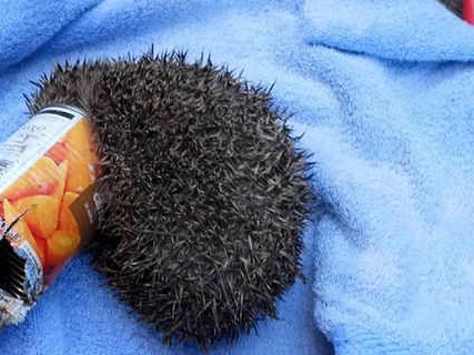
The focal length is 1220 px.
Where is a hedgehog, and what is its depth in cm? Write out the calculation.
Location: (190, 191)
Endpoints: (132, 58), (250, 328)
Apparent span = √((250 - 132)² + (328 - 58)²) = 295 px
True span ≈ 15.9 cm
Distance = focal length × true span / apparent span = 1220 × 15.9 / 295 = 65.8 cm
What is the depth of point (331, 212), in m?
0.769
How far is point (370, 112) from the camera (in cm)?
78.4
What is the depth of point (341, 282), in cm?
74.1
